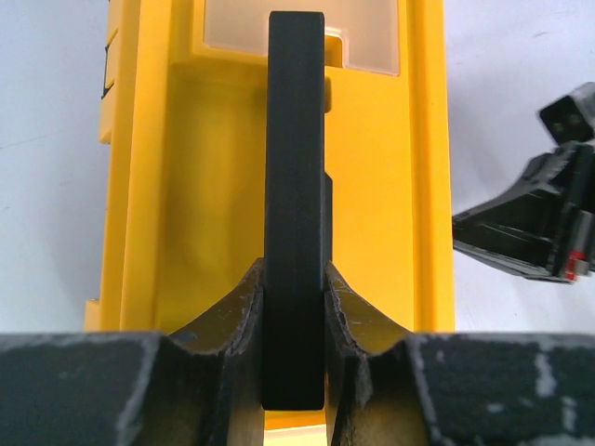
Looking at this photo, is point [86, 32] farther from the camera than point [218, 268]?
yes

Which is more close to camera, point [470, 185] or point [204, 345]? Reply in plain English.
From the camera's viewpoint, the closer of point [470, 185] and point [204, 345] is point [204, 345].

Estimate, in the real 3D scene, the distance from point [470, 185] to point [209, 96]. (Unit: centimetres) Reply in plain English.
Measured in 3D, the distance from point [470, 185] to point [209, 96] is 32.8 cm.

Tell me the distance between point [204, 345] and point [86, 32]. (Unit: centimetres) Reply in plain English.
A string stretched from point [204, 345] to point [86, 32] would measure 35.0 cm.

What's the as-the-crow-flies distance from point [550, 399] to point [218, 268]? (Unit: centimetres) Reply in plain English.
The segment joining point [550, 399] and point [218, 268] has a length of 14.5 cm.

Where along the depth axis is point [489, 124], counting from the camera? (Unit: centimetres) Reply in plain English.
Point [489, 124] appears at a camera distance of 41.7 cm.

Estimate how far from the lens point [209, 96] is. (Unit: centimetres) Reply in plain English.
From the viewpoint of this photo, point [209, 96] is 16.7 cm away.

